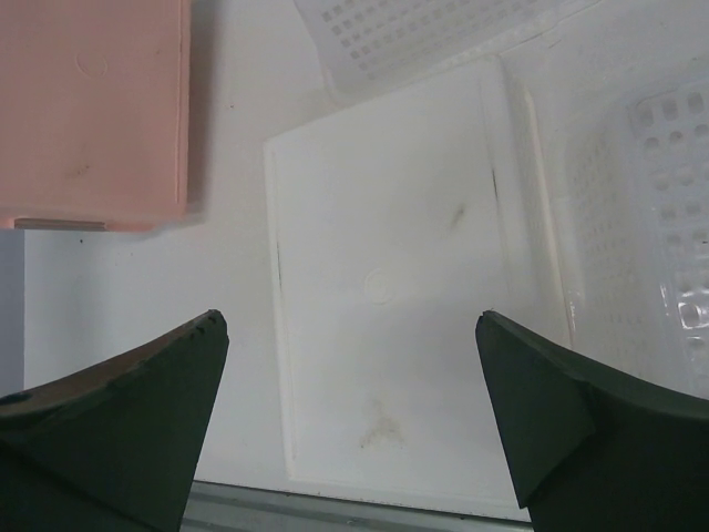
Tell me how far into the scene the spot at pixel (538, 446) sits, measured from the camera. Round it. -> Around 0.10 m.
How much distance separates the camera from the spot at pixel (330, 437)? Round it. -> Around 0.30 m.
Guess how far the spot at pixel (326, 384) is from the lens. Round it. -> Around 0.30 m.
Can you estimate how far the spot at pixel (345, 52) is from the spot at pixel (330, 437)? Round it. -> Around 0.30 m.
Measure how much further back the spot at pixel (345, 52) is relative to the spot at pixel (569, 176). Round it. -> Around 0.05 m.
Depth reading at the spot at pixel (459, 143)? Round it. -> Around 0.27 m.
Need depth of the spot at pixel (419, 265) from the camera. Round it. -> Around 0.28 m.
